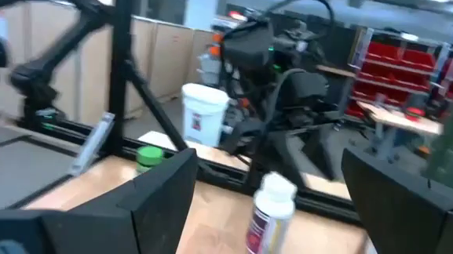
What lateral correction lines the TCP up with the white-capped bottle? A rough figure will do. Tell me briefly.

From here, 35 mm right.

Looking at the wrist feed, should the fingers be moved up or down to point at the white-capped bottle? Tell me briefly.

Down, in the image.

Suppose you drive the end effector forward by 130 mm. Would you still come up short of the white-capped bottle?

yes

